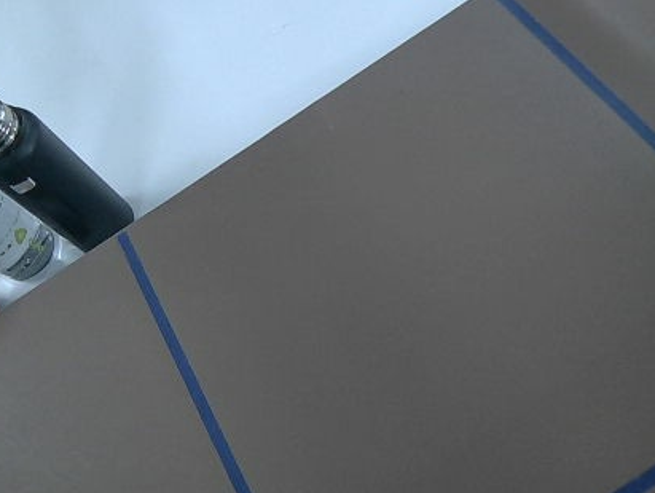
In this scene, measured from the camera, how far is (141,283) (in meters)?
0.640

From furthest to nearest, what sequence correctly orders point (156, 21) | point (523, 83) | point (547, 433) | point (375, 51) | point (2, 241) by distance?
point (156, 21) → point (375, 51) → point (2, 241) → point (523, 83) → point (547, 433)

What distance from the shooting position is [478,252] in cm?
57.2

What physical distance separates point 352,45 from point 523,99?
0.865 feet

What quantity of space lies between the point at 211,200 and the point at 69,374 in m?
0.191

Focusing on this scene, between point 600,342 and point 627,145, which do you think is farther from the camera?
point 627,145

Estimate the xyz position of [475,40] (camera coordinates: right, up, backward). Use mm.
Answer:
(129, 180, -655)

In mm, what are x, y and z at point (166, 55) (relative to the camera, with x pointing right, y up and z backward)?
(-193, 229, -888)

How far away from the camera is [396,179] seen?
617mm

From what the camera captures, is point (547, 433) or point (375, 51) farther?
point (375, 51)

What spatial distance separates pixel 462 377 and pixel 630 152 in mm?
218

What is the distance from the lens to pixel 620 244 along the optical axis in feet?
1.794

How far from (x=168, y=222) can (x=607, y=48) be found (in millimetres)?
401

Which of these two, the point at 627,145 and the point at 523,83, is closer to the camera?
the point at 627,145

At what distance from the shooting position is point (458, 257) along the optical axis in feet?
1.886

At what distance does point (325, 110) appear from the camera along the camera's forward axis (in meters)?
0.665

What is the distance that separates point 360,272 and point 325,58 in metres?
0.328

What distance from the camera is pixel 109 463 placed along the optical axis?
577 mm

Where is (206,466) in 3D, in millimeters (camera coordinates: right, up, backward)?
(-92, -166, -557)

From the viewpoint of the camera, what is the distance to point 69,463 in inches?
23.04

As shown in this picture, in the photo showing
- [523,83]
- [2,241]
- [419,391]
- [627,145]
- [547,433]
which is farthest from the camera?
[2,241]

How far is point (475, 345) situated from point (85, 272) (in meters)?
0.348

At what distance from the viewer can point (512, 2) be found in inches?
26.06
